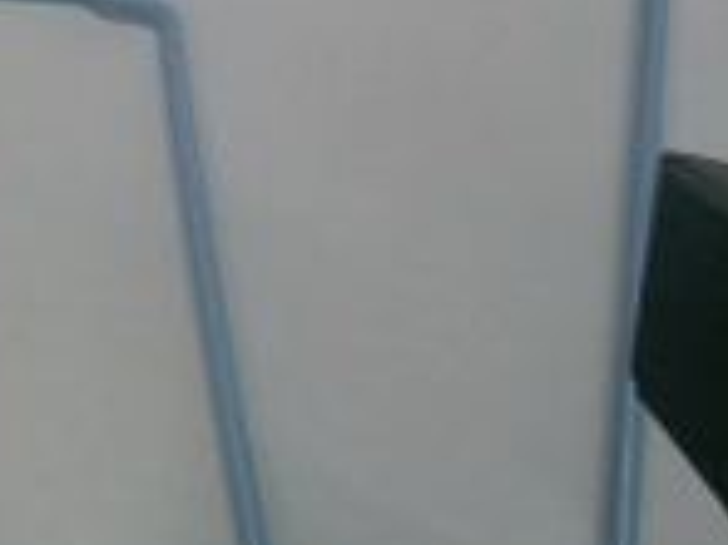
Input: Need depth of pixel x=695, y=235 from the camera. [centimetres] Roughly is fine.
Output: 10 cm, roughly.
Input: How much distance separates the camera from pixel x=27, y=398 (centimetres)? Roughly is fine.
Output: It's 19 cm away.
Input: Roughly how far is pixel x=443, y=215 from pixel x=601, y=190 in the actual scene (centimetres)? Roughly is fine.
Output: Estimated: 3 cm.
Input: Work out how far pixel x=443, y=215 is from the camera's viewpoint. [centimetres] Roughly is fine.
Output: It's about 20 cm away.
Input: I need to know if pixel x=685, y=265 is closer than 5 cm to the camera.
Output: no
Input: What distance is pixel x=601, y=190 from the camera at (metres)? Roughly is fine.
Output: 0.20 m.
